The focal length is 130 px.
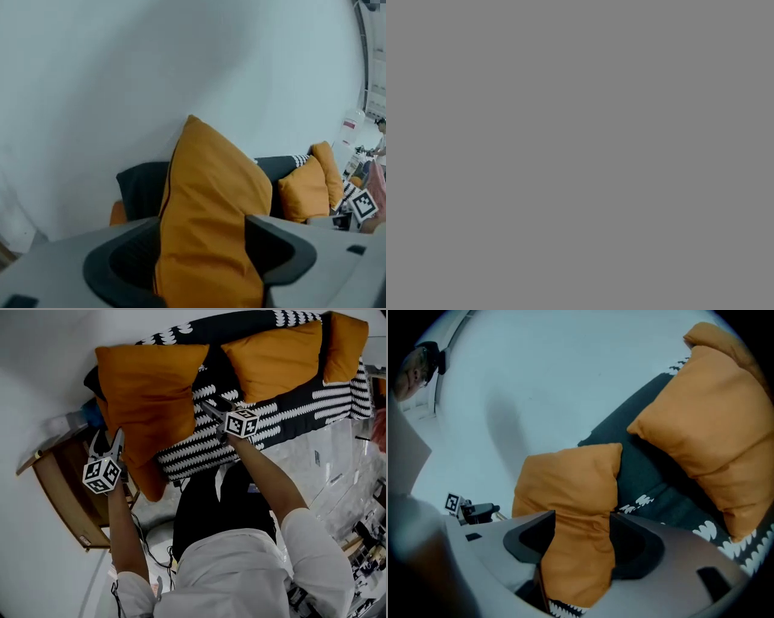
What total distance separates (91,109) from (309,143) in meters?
1.164

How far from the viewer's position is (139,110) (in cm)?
27.0

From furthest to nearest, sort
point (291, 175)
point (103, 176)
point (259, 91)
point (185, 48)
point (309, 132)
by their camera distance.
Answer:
point (309, 132) → point (291, 175) → point (259, 91) → point (103, 176) → point (185, 48)

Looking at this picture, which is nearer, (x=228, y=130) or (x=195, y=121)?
(x=195, y=121)

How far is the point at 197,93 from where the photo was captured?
11.97 inches

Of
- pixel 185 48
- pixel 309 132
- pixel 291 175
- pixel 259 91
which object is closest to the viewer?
pixel 185 48

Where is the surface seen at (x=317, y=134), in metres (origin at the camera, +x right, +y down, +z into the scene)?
(0.969, -0.154, 0.727)

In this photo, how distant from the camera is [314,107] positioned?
1.809 ft

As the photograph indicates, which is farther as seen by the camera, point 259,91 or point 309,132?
point 309,132

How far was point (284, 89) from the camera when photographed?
407mm

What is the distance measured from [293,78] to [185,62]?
0.483 meters

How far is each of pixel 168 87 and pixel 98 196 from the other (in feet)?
1.106

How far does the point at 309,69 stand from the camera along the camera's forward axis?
0.411m

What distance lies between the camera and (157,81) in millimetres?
257

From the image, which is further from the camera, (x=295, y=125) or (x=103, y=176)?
(x=295, y=125)

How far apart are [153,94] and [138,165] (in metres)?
0.175

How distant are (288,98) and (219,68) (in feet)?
1.224

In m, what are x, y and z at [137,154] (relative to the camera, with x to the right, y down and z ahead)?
(-0.141, 0.001, 0.309)

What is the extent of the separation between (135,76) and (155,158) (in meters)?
0.203

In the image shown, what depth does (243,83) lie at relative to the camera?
1.101 feet

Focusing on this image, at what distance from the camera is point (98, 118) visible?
9.46 inches

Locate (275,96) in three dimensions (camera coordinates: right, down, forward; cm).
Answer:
(31.0, -22.4, 40.3)

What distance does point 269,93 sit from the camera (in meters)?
0.388
